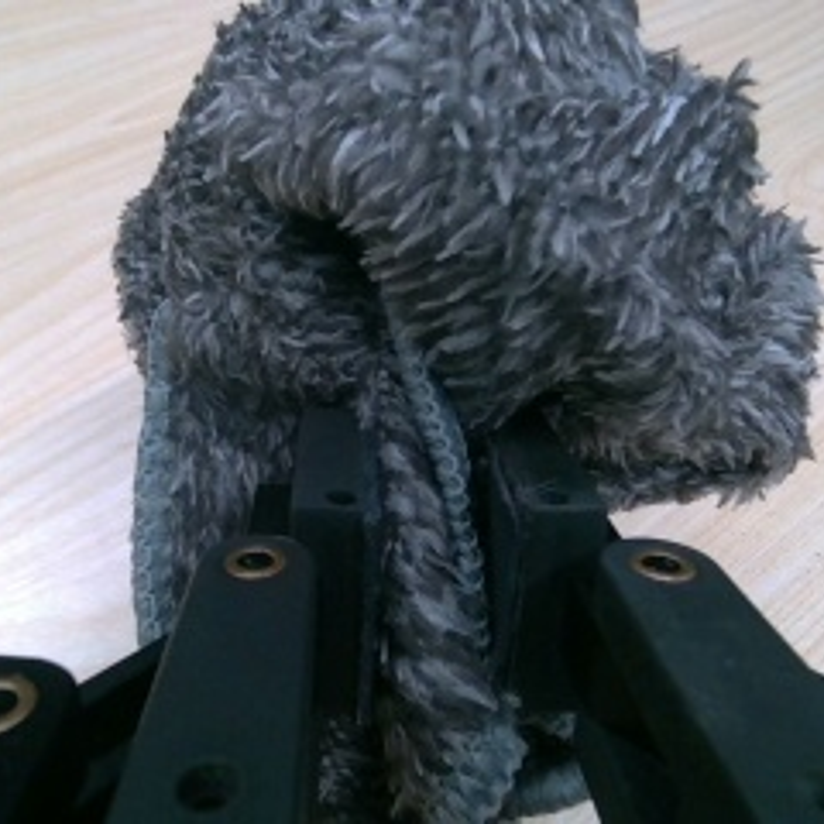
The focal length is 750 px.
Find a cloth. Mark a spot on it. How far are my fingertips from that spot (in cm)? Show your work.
Where the fingertips would meet: at (413, 461), depth ≈ 11.4 cm
Cloth: at (482, 221), depth ≈ 7.7 cm
Ahead = object depth - fingertip depth = 7.7 - 11.4 = -3.7 cm
Right of the fingertips ≈ 0.4 cm
Down from the fingertips ≈ -2.7 cm
Straight-line distance = √(ahead² + right² + down²) = √((-3.7)² + 0.4² + (-2.7)²) = 4.6 cm
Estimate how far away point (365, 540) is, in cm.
7.6
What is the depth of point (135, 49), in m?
0.316
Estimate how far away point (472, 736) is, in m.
0.080
